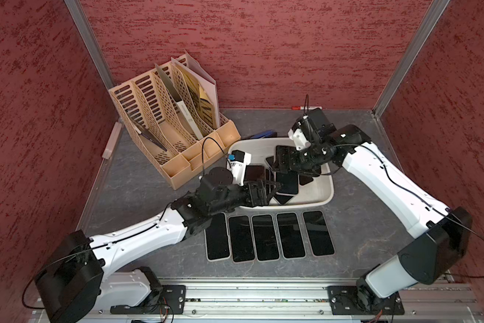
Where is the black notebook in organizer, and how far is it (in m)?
(145, 132), 1.125 m
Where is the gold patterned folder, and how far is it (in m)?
(205, 97), 0.928 m
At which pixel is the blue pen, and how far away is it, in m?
(269, 133), 1.126 m
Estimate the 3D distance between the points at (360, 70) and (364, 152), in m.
0.706
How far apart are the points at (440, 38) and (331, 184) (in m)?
0.610
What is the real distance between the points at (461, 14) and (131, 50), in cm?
111.8
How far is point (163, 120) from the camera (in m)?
1.162
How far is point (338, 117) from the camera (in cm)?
121.7
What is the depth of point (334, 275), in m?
0.803
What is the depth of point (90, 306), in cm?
44.6
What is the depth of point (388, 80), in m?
1.137
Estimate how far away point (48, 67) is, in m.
0.789
